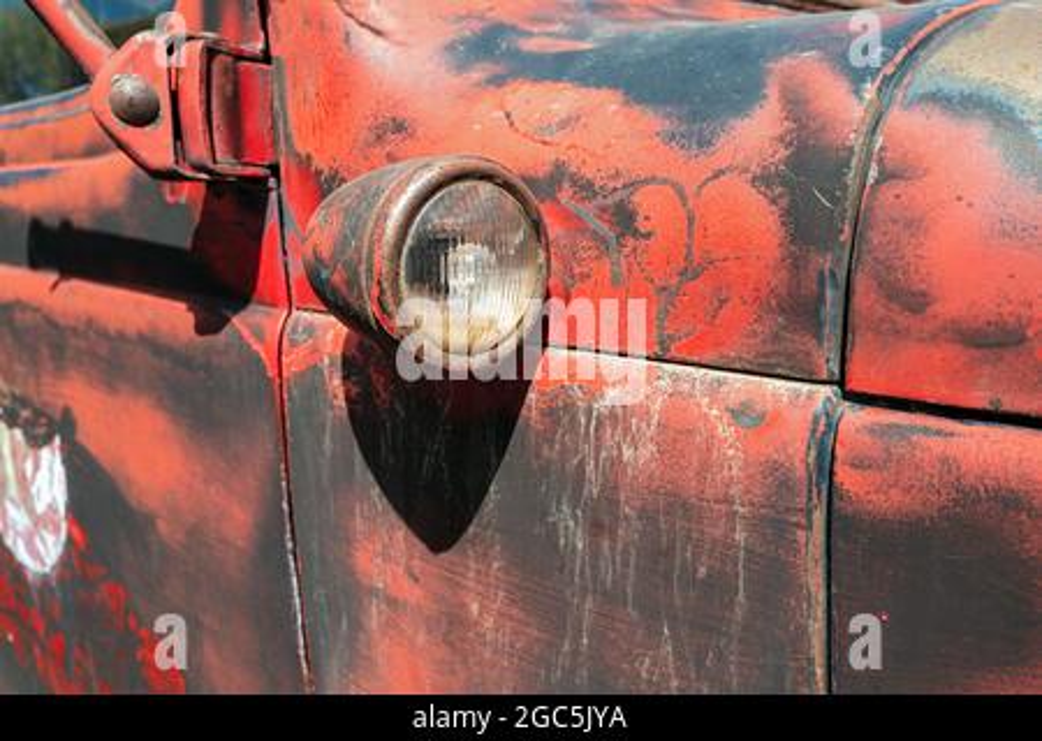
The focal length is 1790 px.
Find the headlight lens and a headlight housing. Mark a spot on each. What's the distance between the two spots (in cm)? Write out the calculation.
Headlight lens: pixel (471, 269), depth ≈ 118.6 cm
Headlight housing: pixel (434, 255), depth ≈ 117.1 cm
Gap across the image ≈ 2.5 cm
Depth gap = 118.6 − 117.1 = 1.5 cm
Total distance = √(gap across the image² + depth gap²) = √(2.5² + 1.5²) = 2.9 cm
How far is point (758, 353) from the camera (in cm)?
114.3
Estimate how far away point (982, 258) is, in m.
1.05
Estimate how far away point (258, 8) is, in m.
1.38
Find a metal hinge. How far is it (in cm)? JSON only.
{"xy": [188, 107], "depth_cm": 133.3}
